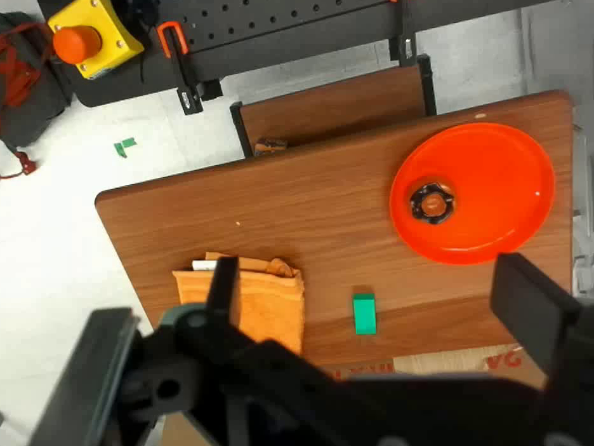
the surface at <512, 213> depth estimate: 58.5 cm
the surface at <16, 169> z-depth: 150.6 cm
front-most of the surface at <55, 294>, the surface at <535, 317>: The surface at <535, 317>
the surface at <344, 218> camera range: 61.3 cm
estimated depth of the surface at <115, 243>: 67.1 cm
